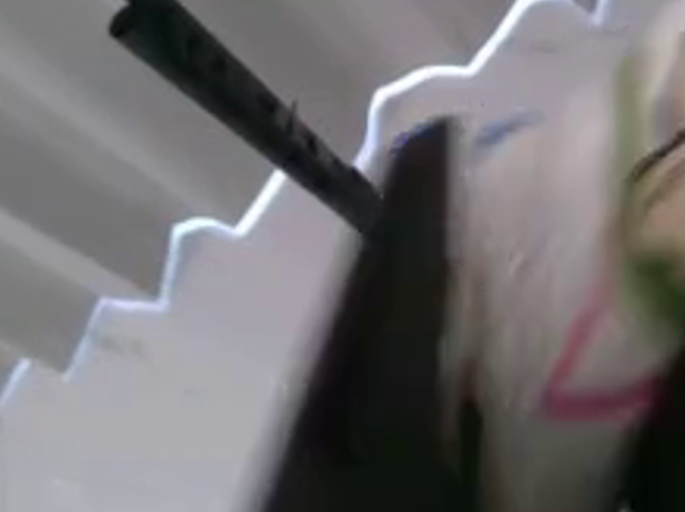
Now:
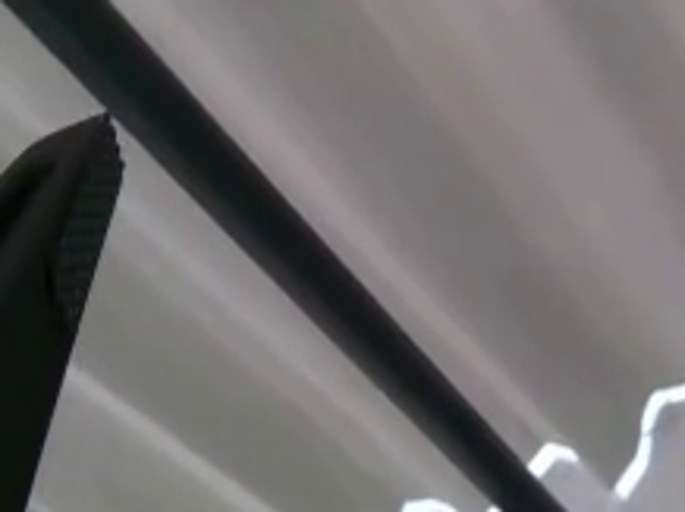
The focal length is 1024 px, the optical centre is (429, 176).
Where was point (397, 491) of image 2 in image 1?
[161, 213]
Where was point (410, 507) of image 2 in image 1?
[178, 228]
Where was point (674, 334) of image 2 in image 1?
[382, 28]
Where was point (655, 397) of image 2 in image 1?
[378, 91]
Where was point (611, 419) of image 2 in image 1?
[340, 113]
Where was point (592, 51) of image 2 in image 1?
out of view
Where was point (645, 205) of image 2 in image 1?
out of view
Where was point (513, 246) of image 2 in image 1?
out of view
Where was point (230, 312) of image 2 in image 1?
out of view
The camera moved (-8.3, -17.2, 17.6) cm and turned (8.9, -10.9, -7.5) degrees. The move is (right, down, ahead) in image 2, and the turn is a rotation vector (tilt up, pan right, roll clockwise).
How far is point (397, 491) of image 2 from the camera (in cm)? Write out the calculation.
Match in image 1: (161, 213)
Lens distortion: small
Without the rotation = (161, 213) rotated by (-8.9, 10.9, 7.5) degrees = (346, 348)
Parallax in y = 348 - 491 = -143 px
Pixels from centre = 348 - 176 = 172 px
Depth = (focal length * move down - pixels from centre * move ahead) / parallax = (1024 * (-17.2) - 172 * 17.6) / (-143) = (-17612.8 - 3027.2) / (-143) = -20640 / (-143) = 144.3 cm
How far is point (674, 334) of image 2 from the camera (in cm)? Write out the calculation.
Match in image 1: (382, 28)
Lens distortion: small
Without the rotation = (382, 28) rotated by (-8.9, 10.9, 7.5) degrees = (587, 195)
Parallax in y = 195 - 334 = -139 px
Pixels from centre = 195 - 176 = 19 px
Depth = (focal length * move down - pixels from centre * move ahead) / parallax = (1024 * (-17.2) - 19 * 17.6) / (-139) = (-17612.8 - 334.4) / (-139) = -17947.2 / (-139) = 129.1 cm
